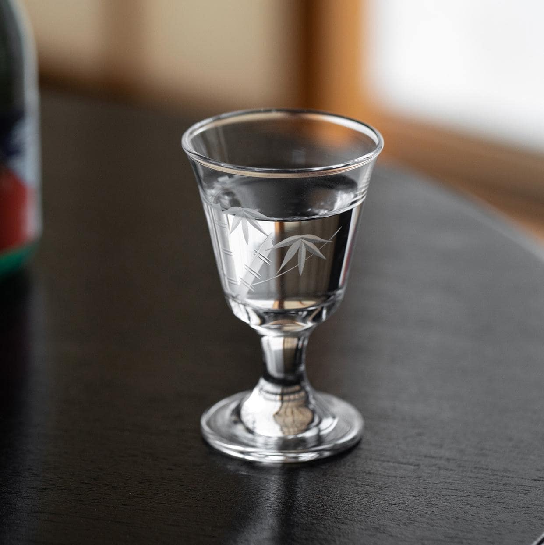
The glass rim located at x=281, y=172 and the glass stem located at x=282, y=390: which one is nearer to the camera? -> The glass rim
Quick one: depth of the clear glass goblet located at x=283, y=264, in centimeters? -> Approximately 35.2 centimetres
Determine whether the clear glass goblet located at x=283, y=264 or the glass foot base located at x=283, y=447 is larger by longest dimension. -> The clear glass goblet
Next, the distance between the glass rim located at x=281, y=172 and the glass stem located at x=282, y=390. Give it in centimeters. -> Approximately 7.8 centimetres
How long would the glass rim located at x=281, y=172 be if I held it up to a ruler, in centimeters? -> Approximately 5.2 centimetres
